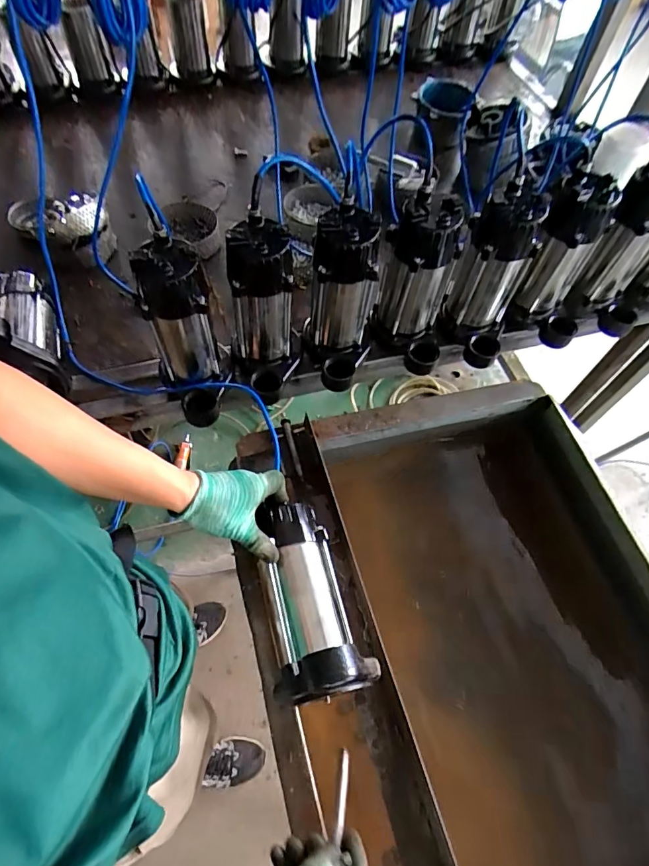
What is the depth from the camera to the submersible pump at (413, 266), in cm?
74.1
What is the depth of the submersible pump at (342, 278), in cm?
72.0
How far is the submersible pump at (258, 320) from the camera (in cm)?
70.6
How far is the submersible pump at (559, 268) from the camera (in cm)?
77.5
